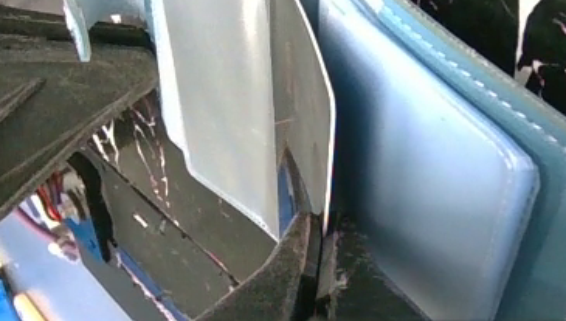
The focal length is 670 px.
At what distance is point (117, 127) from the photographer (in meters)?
0.292

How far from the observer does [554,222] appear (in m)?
0.100

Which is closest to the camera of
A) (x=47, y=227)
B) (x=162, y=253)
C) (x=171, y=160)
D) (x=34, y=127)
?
(x=34, y=127)

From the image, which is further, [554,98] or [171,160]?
[171,160]

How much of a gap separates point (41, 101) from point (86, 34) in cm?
2.5

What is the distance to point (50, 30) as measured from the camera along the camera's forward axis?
8.31 inches

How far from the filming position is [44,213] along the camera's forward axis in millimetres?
458

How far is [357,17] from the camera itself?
0.413 feet

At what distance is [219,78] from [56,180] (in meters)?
0.238

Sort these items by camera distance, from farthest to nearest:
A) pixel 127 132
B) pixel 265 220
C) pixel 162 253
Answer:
pixel 162 253 → pixel 127 132 → pixel 265 220

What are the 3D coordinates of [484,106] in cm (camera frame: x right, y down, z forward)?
(3.2, -0.9, 10.4)

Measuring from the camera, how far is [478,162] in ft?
0.341

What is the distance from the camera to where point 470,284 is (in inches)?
4.52

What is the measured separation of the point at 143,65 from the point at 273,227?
0.066 metres

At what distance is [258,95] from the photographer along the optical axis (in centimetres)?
17.3

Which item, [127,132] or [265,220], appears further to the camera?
[127,132]

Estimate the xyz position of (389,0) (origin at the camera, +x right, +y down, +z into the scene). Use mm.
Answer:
(20, -29, 121)

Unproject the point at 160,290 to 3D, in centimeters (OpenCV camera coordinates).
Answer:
(-6.1, 6.6, 35.2)

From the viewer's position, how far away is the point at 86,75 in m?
0.209

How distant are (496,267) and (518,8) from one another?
4.4 cm

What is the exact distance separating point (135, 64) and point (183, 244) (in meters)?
0.110

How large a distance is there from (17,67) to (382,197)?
121 mm

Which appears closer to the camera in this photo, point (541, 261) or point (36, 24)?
point (541, 261)
